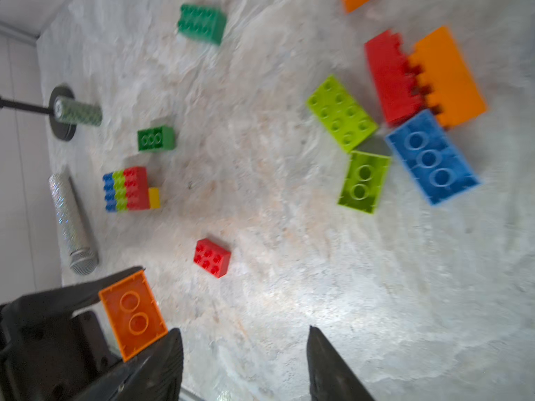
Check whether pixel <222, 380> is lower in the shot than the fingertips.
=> Yes.
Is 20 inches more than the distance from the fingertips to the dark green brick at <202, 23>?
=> Yes.
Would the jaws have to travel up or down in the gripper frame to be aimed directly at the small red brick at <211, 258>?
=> Down.
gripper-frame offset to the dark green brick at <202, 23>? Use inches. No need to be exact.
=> 2 inches to the left; 6 inches up; 12 inches forward.
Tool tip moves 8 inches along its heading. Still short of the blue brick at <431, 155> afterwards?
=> No.
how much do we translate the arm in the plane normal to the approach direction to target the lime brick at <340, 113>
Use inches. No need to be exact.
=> 3 inches to the right; 2 inches up.
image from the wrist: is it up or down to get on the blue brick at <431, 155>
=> Up.
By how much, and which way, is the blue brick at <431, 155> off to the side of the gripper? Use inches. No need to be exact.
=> 6 inches to the right.
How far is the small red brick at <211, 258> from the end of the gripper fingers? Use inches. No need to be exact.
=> 9 inches.
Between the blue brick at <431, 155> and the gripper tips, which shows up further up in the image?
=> The blue brick at <431, 155>.
